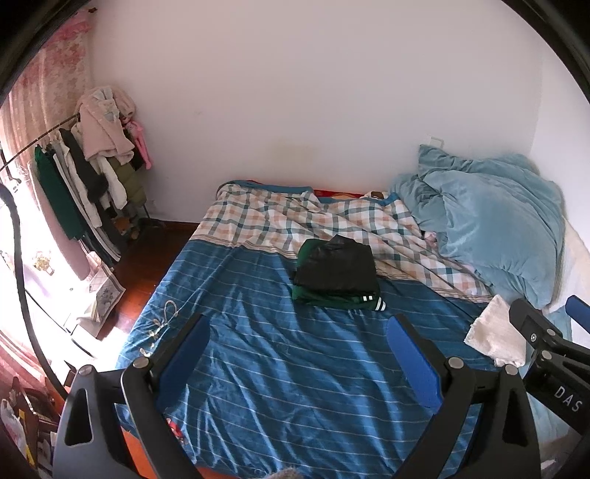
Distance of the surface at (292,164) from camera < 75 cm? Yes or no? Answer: no
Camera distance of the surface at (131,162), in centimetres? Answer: approx. 130.3 cm
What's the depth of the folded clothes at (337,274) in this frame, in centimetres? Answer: approx. 81.3 cm
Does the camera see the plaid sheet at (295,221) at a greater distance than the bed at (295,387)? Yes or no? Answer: yes
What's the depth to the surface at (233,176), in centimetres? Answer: approx. 144.5 cm
